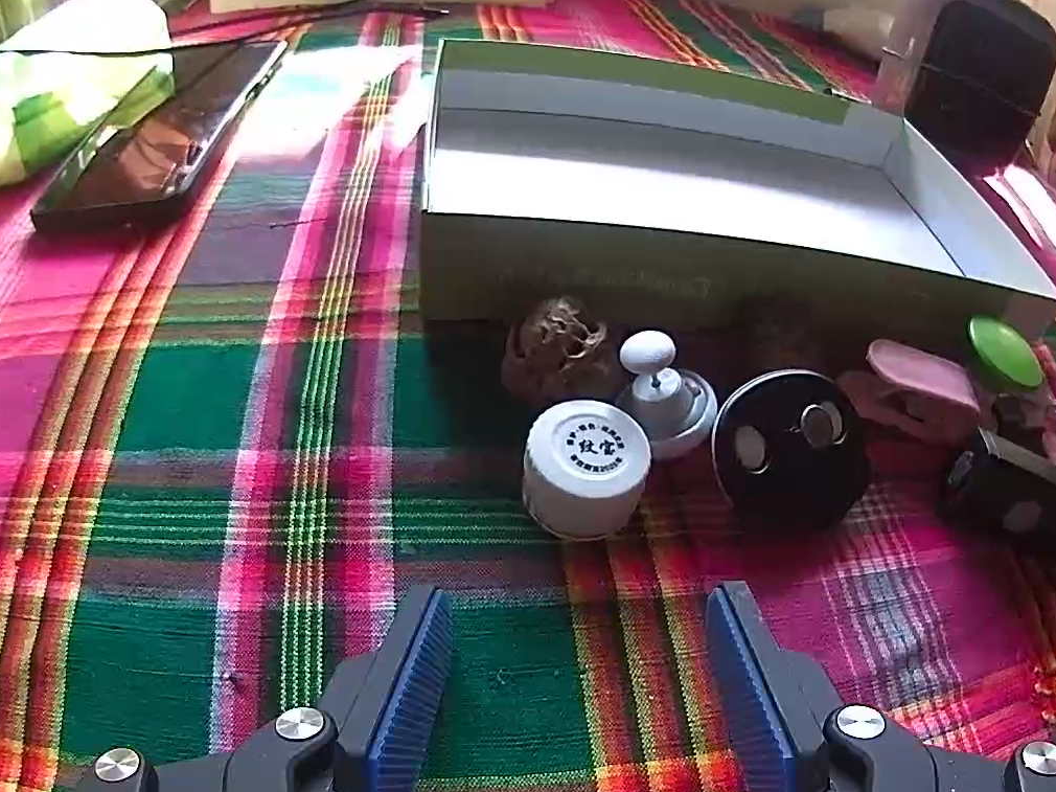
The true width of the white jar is 26 mm.
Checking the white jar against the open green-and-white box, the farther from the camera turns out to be the open green-and-white box.
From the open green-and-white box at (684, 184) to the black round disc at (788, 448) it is 146 mm.
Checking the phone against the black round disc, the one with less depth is the black round disc.
